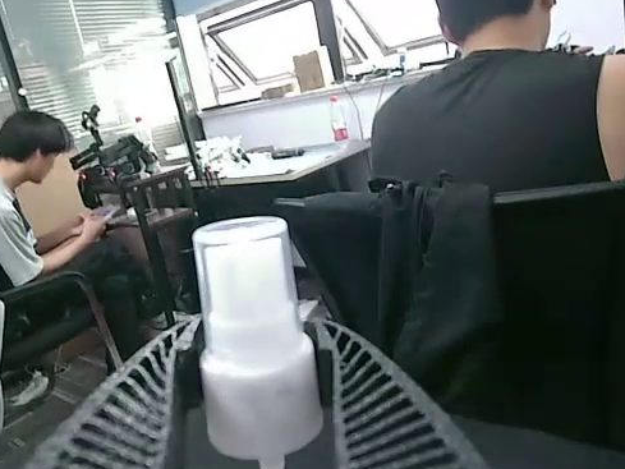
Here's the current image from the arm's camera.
### Find the depth of the surface at [267, 68].
2.98 metres

### What is the depth value of the surface at [248, 50]?
3.03 metres

### Could you tell me how far apart the surface at [416, 30] and the surface at [248, 50] really are?
0.99 metres

### In terms of distance to the camera, which is greater: the surface at [92, 184] or the surface at [316, 137]?
the surface at [316, 137]

### From the camera, how far is the surface at [416, 30]?
2.41 metres

